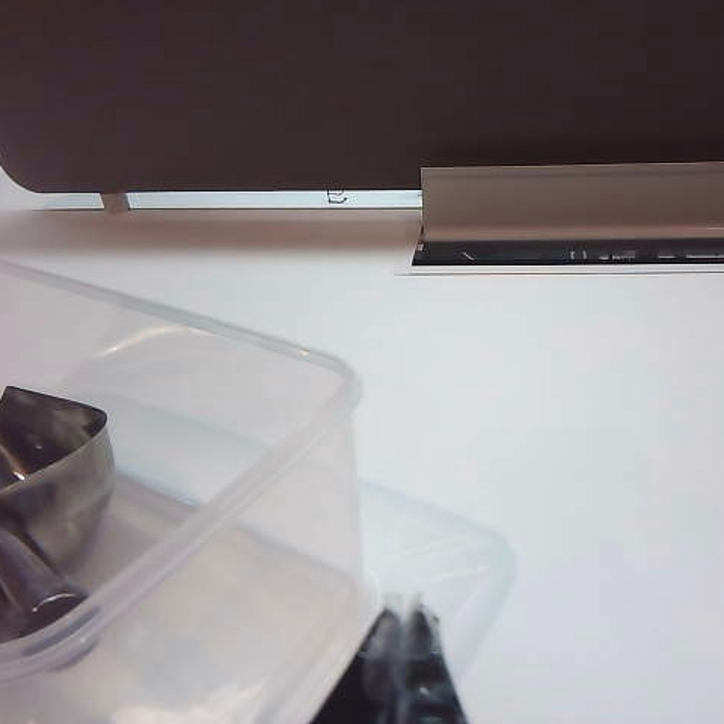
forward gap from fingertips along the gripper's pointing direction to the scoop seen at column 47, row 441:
18.7 centimetres
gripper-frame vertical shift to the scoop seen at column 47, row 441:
down by 7.6 centimetres
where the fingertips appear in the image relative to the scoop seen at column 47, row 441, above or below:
below
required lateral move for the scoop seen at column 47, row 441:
left
